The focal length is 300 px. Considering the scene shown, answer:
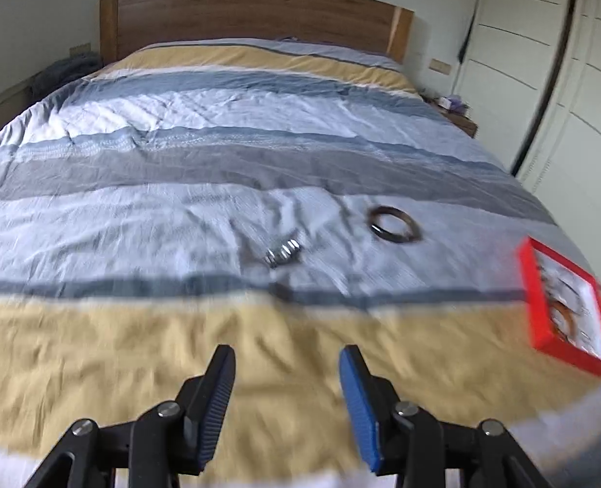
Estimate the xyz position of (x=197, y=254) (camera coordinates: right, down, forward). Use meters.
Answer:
(-0.110, 0.010, 0.307)

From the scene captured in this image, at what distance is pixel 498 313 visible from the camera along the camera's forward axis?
31.9 centimetres

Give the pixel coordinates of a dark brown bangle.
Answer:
(393, 224)

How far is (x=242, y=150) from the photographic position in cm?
51.0

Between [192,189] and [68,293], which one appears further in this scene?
[192,189]

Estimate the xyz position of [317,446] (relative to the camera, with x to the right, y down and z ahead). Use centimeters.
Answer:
(1.4, 15.0, 18.6)

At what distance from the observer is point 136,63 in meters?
1.040

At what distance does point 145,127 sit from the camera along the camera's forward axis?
1.851 feet

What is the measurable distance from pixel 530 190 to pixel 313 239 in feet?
4.994

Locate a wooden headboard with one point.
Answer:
[253,14]

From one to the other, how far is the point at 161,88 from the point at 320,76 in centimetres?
66.3

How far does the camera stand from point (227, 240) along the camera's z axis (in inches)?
13.07

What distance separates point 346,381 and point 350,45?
189.0 cm

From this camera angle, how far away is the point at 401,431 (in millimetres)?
67

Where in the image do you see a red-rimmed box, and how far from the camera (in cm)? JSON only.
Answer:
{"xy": [536, 287], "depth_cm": 33.5}

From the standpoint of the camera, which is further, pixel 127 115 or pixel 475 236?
pixel 127 115

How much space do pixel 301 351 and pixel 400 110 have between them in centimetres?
100.3

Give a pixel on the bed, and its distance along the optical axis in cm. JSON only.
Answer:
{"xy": [97, 219], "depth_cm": 32.8}

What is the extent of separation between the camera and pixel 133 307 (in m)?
0.249

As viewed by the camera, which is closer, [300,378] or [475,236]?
[300,378]

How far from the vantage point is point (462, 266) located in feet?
1.213
